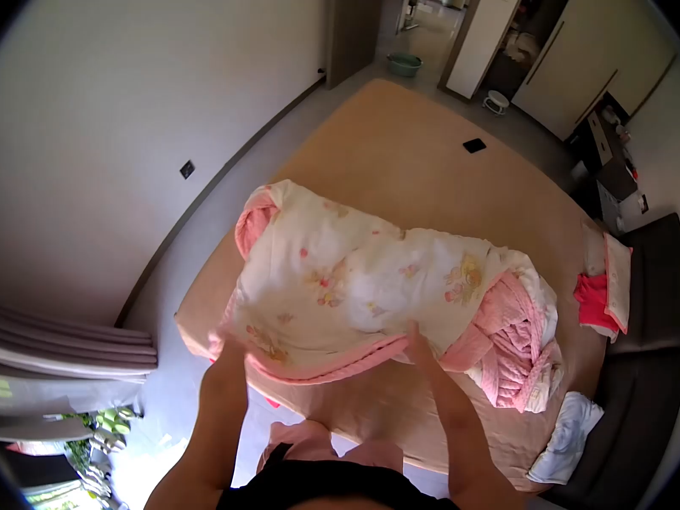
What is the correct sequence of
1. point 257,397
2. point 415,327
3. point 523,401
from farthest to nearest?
point 257,397, point 523,401, point 415,327

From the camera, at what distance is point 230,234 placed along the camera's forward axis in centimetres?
95.2

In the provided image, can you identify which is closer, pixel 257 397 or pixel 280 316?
pixel 280 316

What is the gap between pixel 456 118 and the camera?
4.607 feet

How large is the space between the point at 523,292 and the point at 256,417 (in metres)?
1.47

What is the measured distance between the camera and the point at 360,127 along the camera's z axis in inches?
44.77

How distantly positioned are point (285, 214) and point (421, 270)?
489 mm

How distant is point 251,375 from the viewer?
0.80m

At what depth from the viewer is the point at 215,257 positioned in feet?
3.08

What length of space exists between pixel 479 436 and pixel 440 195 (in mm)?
973

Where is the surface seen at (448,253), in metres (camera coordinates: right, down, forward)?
(0.384, -0.005, 0.875)

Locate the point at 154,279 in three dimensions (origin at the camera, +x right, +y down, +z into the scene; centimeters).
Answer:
(-116.8, 16.1, 134.8)

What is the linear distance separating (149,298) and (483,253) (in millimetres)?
1822

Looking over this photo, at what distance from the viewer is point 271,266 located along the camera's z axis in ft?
2.69

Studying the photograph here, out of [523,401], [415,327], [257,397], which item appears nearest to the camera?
[415,327]

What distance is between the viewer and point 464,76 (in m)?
1.82

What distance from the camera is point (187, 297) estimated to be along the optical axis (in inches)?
35.63

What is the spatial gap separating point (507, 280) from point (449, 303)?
0.34 m

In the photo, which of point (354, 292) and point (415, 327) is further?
point (354, 292)

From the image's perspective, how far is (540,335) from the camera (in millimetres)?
810

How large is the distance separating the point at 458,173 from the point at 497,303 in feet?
2.08

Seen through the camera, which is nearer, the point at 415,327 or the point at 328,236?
the point at 415,327

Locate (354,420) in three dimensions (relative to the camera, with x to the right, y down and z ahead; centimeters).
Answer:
(4.9, 57.4, 77.9)
